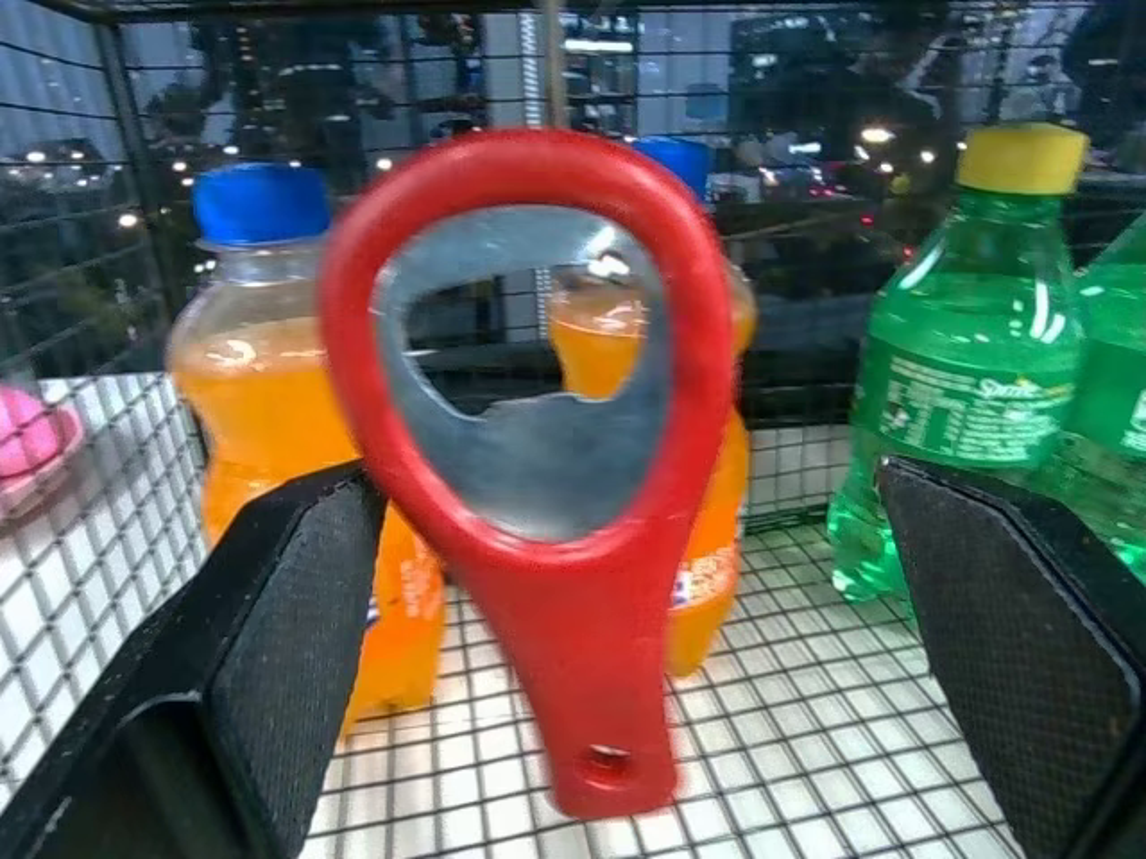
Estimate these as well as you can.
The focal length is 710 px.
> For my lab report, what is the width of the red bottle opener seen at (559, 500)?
approx. 4.0cm
